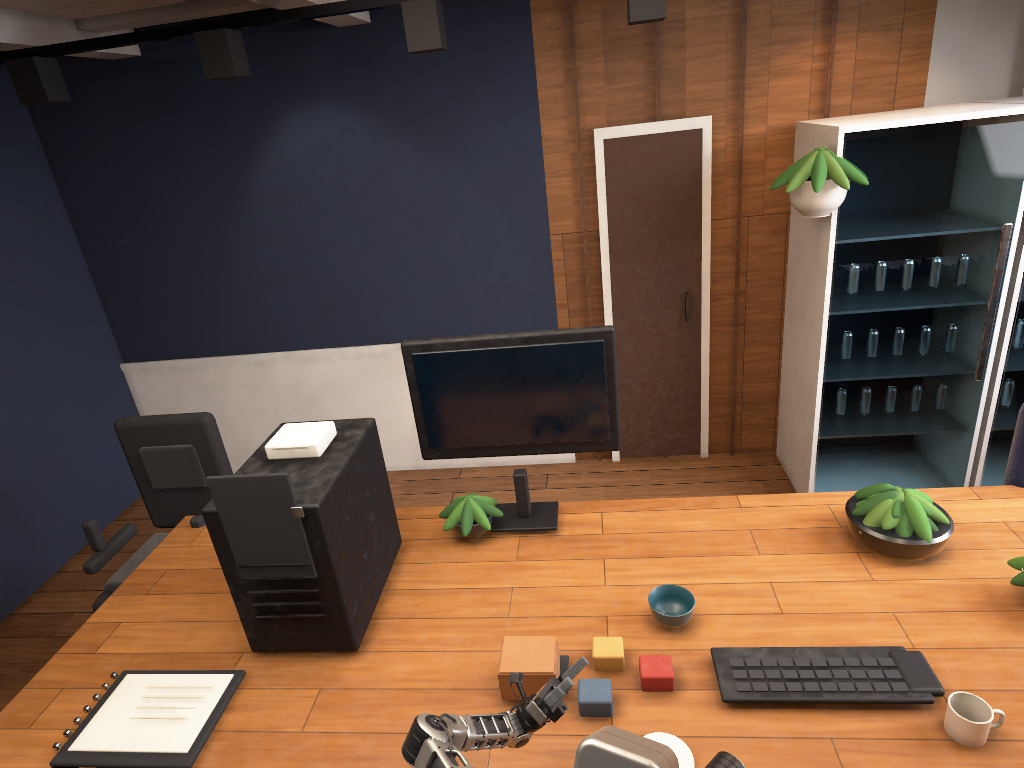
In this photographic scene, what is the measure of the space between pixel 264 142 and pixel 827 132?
10.267ft

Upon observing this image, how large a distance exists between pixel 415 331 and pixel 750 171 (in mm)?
2278

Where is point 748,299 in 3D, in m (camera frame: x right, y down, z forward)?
(1.469, -0.525, 3.994)

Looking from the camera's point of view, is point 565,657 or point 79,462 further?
point 79,462

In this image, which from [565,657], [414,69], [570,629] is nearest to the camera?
[565,657]

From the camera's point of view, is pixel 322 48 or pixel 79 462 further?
pixel 79 462

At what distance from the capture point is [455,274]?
4.11 meters

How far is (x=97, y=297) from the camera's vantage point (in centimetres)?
441.6

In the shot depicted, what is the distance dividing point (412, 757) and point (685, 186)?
3.33 meters

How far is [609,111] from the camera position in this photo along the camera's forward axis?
11.940ft

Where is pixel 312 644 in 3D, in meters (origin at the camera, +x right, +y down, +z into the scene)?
(-0.623, 0.813, 2.007)

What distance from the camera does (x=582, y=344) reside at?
7.421 feet

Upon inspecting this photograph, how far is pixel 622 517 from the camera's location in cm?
250.8

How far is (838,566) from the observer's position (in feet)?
6.99

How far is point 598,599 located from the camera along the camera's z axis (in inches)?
83.27

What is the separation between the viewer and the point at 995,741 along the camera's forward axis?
1536 millimetres

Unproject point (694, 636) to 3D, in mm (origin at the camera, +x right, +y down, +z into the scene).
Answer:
(547, 757, 1929)

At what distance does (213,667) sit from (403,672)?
24.66 inches

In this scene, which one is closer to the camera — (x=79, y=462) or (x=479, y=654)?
(x=479, y=654)

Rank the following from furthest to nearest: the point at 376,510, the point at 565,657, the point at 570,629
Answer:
the point at 376,510 → the point at 570,629 → the point at 565,657

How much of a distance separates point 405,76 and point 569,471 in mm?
2681

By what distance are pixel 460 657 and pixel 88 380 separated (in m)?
3.65

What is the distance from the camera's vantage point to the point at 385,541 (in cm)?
230.4
